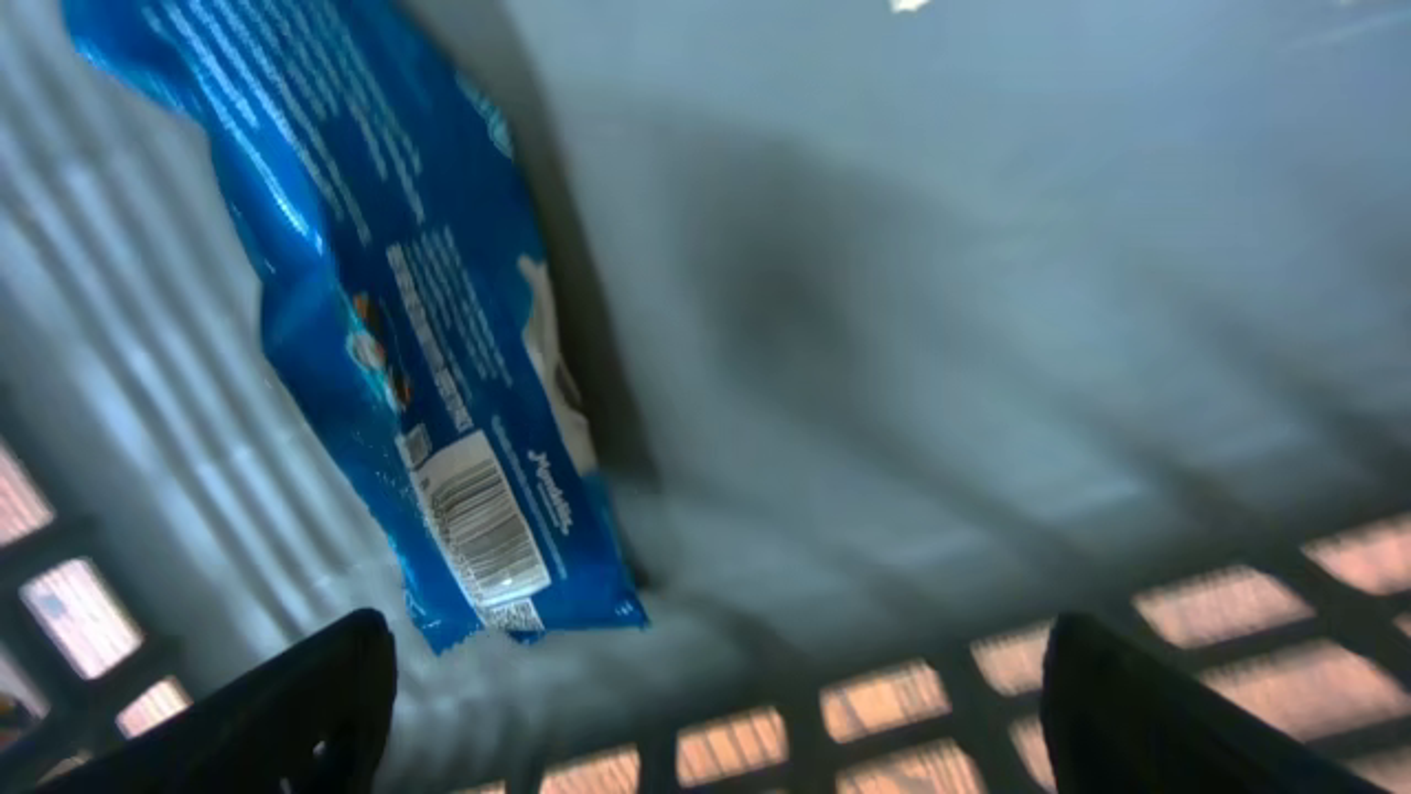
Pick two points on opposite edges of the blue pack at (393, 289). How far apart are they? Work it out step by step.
Real span: about 5.6 cm
Opposite edges: (272, 361), (530, 209)
Apparent span = sqrt((530 - 272)^2 + (361 - 209)^2) = 299 px
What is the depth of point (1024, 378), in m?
0.161
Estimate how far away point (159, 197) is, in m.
0.158
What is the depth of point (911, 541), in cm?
17.2
